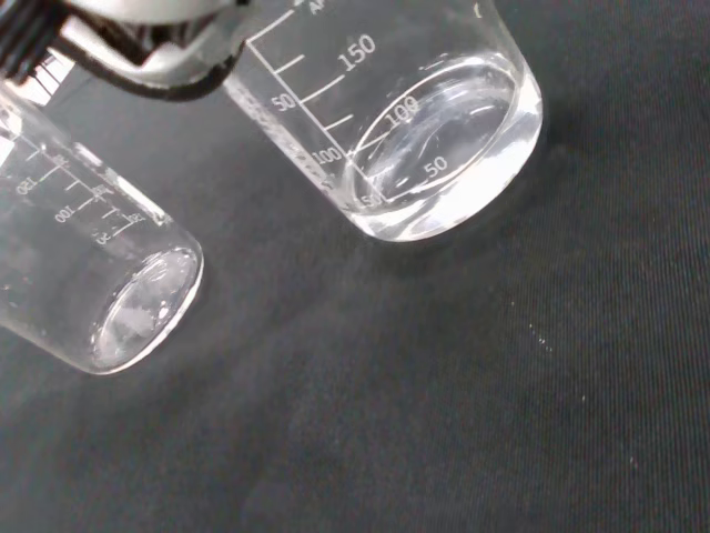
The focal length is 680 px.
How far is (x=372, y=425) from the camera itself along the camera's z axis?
150 millimetres

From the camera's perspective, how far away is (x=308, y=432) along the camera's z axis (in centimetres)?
16.1

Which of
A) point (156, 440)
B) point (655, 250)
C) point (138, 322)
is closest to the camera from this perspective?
point (655, 250)

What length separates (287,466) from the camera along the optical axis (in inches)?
6.24

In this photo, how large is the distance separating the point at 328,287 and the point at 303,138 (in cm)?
4.9

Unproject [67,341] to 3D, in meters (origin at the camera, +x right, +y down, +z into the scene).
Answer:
(-0.096, 0.025, 0.226)

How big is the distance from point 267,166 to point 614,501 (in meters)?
0.19

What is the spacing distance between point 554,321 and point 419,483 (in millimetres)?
42

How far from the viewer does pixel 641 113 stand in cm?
15.8

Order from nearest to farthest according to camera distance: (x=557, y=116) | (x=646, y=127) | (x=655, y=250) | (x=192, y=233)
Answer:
1. (x=655, y=250)
2. (x=646, y=127)
3. (x=557, y=116)
4. (x=192, y=233)

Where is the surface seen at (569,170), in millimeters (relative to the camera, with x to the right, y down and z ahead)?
(50, -23, 161)

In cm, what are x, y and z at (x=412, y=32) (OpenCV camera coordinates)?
(1.1, -4.9, 14.3)

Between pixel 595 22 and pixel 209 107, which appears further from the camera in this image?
pixel 209 107

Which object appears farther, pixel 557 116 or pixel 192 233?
pixel 192 233

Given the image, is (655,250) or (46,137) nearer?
(655,250)

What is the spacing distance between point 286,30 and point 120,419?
139 mm

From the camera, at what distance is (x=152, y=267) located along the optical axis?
232mm

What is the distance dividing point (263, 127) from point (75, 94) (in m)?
0.48

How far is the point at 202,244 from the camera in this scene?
0.850ft

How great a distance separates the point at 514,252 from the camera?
6.13 inches

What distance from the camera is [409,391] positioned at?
0.491 ft

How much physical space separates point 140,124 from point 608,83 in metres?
0.31

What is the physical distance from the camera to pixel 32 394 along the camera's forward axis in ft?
0.88
